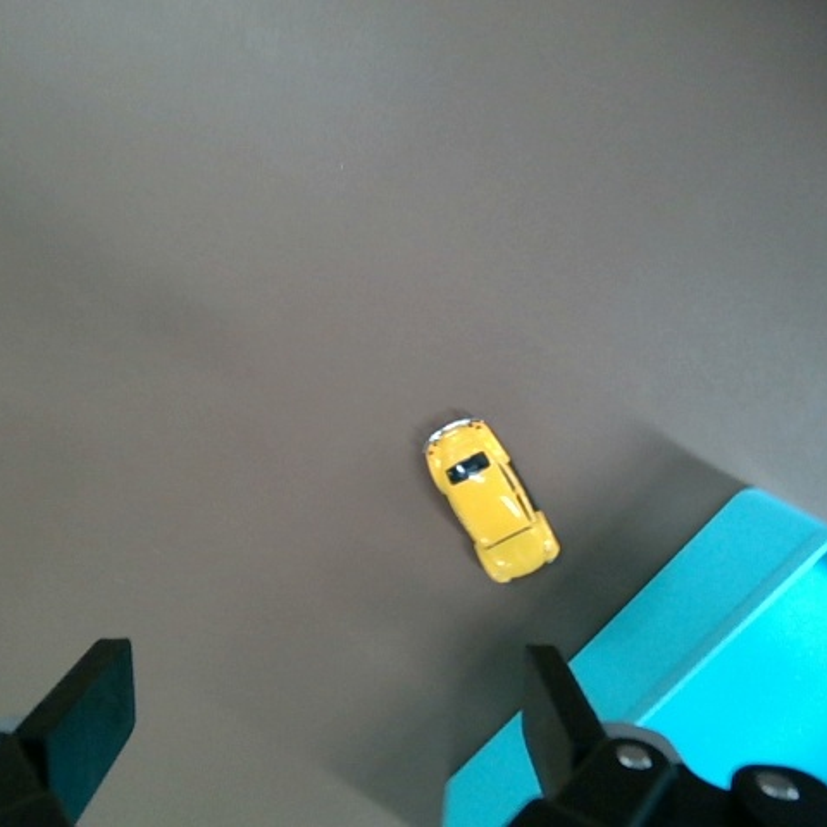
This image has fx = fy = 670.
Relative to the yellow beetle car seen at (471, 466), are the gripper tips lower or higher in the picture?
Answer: Lower.
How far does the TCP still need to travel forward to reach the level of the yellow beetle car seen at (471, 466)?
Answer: 9.0in.
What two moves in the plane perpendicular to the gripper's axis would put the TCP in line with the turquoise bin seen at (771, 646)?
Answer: 10.7in right, then 4.8in down.
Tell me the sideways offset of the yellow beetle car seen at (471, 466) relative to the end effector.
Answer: 2.7in right.
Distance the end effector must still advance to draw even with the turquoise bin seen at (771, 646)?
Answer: 10.0in.
